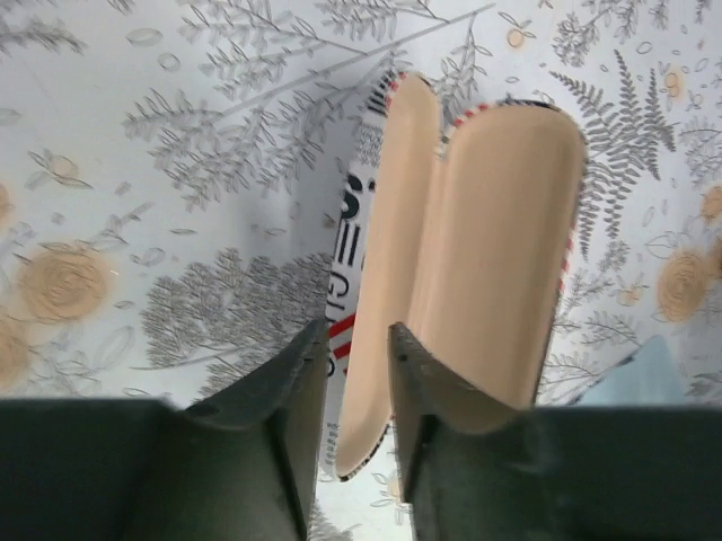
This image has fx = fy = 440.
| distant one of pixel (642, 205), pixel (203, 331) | pixel (642, 205) |
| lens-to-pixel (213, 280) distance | 183 mm |
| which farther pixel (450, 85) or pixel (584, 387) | pixel (584, 387) |
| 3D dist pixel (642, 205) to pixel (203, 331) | 247 mm |
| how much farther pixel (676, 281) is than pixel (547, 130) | 91 mm |
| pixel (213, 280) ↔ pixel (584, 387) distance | 220 mm |
